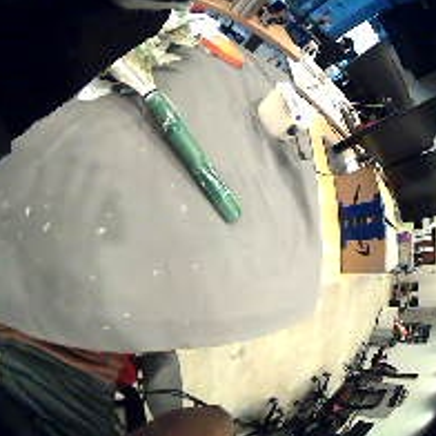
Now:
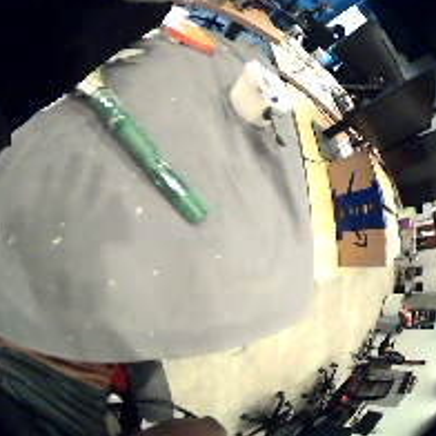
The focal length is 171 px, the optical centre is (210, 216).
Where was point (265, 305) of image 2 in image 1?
[281, 302]
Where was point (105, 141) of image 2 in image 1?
[153, 141]
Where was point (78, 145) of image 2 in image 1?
[128, 141]
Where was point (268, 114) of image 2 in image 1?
[292, 130]
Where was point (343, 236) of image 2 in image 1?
[347, 245]
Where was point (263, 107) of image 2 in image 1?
[288, 124]
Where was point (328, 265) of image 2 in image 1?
[331, 271]
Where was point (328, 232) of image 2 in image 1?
[332, 240]
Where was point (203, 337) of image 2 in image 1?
[229, 328]
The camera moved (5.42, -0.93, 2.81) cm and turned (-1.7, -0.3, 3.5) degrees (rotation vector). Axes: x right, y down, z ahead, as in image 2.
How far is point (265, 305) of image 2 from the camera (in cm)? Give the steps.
In image 1: (281, 302)
Lens distortion: too large to triangulate
Estimated depth ≈ 28.5 cm
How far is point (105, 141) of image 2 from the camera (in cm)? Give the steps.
In image 1: (153, 141)
Lens distortion: too large to triangulate
Estimated depth ≈ 19.6 cm
